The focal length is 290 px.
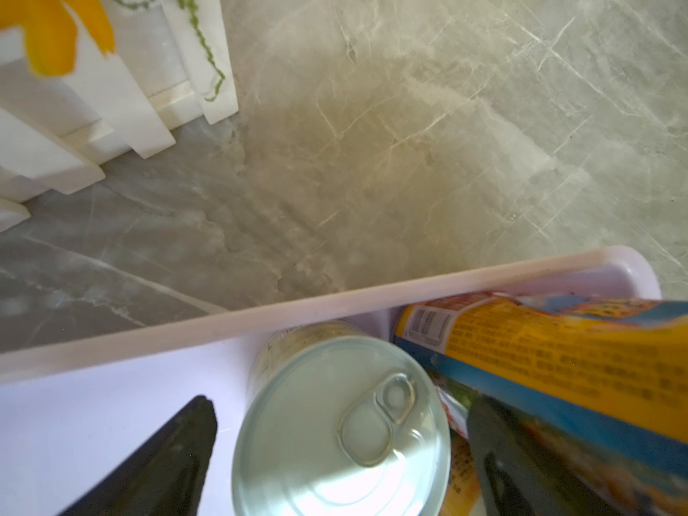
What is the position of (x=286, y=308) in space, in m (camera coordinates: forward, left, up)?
(0.078, 0.016, -0.013)

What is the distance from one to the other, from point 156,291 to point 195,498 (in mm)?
89

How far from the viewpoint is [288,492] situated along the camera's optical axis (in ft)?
0.32

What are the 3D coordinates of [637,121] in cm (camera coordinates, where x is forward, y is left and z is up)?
(24.3, -24.5, 10.7)

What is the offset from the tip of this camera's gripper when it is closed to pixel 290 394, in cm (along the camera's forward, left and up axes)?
(0.1, 1.6, 0.5)

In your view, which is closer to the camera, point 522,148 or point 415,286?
point 415,286

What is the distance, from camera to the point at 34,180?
0.12m

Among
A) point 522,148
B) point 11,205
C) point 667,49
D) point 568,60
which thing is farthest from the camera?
point 667,49

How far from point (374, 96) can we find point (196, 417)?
18.3 cm

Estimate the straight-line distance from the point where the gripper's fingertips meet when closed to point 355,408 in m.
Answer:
0.009

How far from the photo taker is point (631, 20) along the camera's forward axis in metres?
0.25

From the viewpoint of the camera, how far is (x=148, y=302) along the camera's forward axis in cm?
14.0

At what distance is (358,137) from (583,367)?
5.91 inches

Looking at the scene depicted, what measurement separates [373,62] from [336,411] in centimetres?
18.9

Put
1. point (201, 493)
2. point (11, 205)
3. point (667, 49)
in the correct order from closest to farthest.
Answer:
point (201, 493), point (11, 205), point (667, 49)

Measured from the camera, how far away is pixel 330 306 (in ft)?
0.27

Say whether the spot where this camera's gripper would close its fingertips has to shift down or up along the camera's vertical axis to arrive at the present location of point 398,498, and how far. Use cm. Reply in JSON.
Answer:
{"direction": "down", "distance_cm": 3.1}

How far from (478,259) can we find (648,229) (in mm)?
163

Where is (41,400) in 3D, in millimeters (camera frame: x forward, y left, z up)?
(126, 135, -59)

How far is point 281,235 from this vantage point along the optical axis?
0.526 feet

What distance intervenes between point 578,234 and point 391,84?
0.17 metres

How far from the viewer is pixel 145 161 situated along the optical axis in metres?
0.14

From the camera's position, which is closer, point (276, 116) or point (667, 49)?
point (276, 116)

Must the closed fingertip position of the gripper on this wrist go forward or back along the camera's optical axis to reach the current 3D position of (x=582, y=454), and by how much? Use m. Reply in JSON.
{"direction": "back", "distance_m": 0.029}

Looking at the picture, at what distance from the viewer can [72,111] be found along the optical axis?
0.334 feet

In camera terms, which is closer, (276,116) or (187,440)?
(187,440)

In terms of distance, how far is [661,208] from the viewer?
9.52 inches
